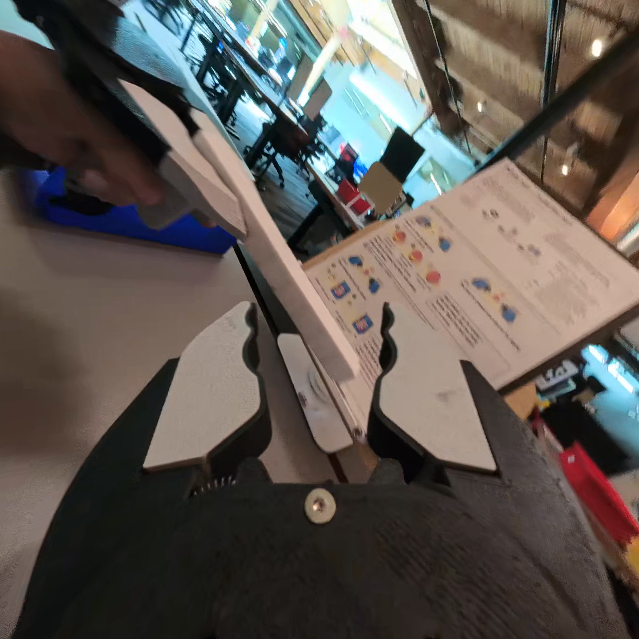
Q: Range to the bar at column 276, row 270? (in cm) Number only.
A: 17.9
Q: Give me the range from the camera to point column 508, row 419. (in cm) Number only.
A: 7.0
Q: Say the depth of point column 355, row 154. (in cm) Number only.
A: 406.3
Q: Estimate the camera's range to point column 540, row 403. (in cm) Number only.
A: 255.7
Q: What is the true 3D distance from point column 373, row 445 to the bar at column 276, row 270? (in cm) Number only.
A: 13.1
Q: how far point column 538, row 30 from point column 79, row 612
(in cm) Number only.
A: 579.6
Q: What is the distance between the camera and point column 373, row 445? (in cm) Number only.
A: 7.8
